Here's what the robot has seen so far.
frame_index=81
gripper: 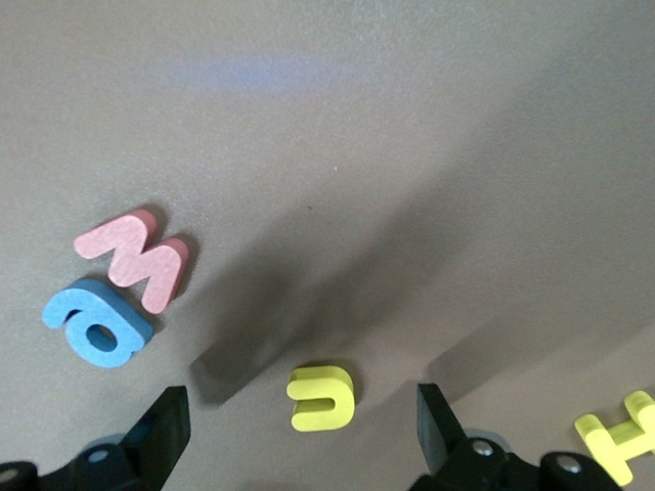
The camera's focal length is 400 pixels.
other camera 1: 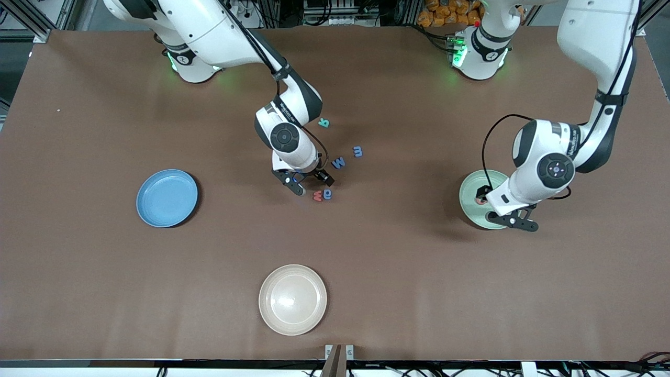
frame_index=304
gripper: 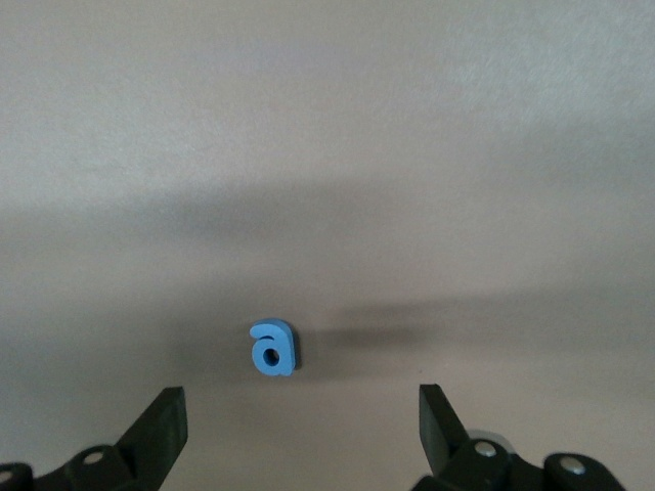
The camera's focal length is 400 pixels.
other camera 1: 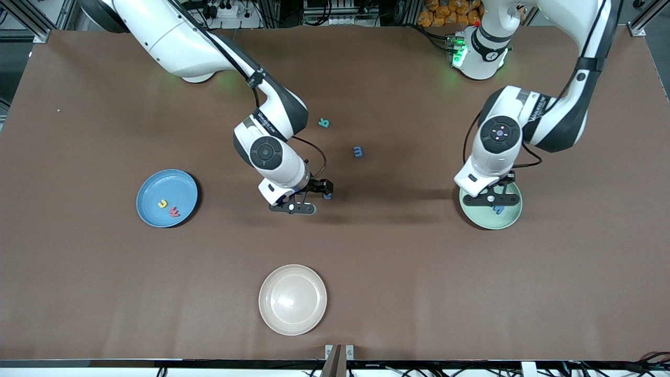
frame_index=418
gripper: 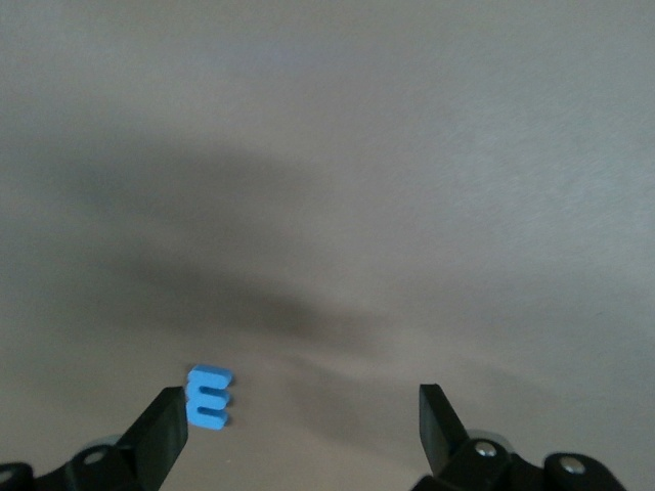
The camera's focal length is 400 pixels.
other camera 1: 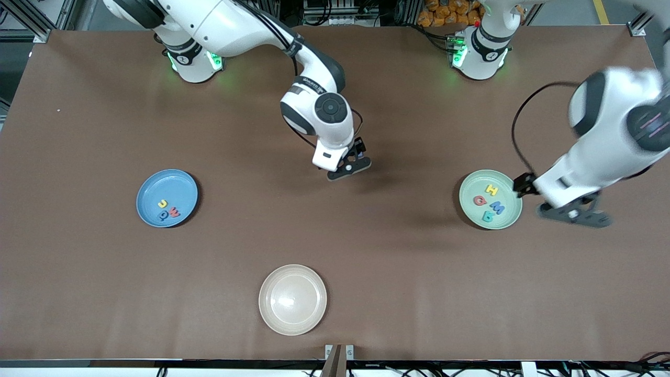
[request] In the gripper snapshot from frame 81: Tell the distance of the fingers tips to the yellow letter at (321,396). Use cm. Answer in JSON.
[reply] {"result_cm": 2.2}
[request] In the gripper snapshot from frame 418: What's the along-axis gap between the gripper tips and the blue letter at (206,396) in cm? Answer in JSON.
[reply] {"result_cm": 6.3}
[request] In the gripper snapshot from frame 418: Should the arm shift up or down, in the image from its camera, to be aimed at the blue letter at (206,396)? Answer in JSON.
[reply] {"result": "down"}
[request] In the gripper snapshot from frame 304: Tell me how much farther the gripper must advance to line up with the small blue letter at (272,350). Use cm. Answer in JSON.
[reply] {"result_cm": 7.3}
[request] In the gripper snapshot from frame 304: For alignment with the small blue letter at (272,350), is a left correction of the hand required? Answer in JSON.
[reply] {"result": true}
